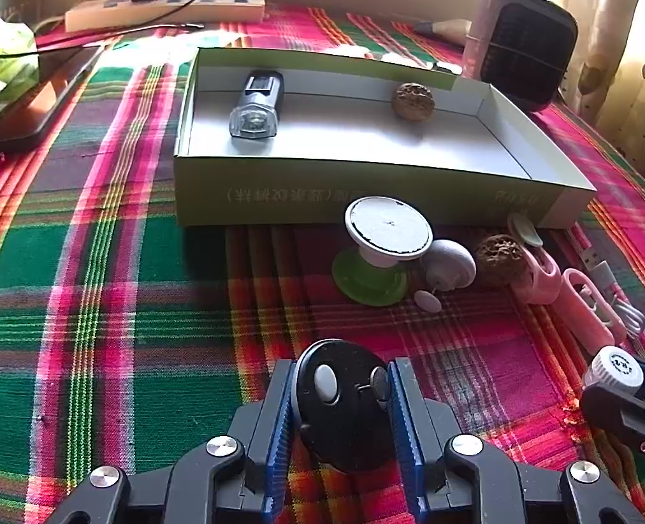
Question: What depth would a depth sensor at the camera report for the point at x=141, y=35? (in meters)
Answer: About 0.340 metres.

Question: In terms of distance from the camera, does the point at x=85, y=400 exceed the point at x=394, y=294? Reply YES or NO.
Answer: NO.

Question: How far is it from the point at x=85, y=400 over to the point at x=394, y=294? (in meters)
Answer: About 0.123 metres.

Question: How much more remote from the camera is the point at x=78, y=200 than the point at x=387, y=240? (in meters)
Answer: About 0.028 metres.

Question: how far away is the point at x=78, y=200 from the point at x=556, y=424
(in meters)
Answer: About 0.241 metres.

Question: Relative to the camera, is the point at x=556, y=424 nearer than the point at x=529, y=266? Reply YES or NO.
Answer: YES.

Question: Find the real distance, not the image one, between the point at x=529, y=266 and the point at x=387, y=240. (in meters)
Answer: About 0.077 metres.

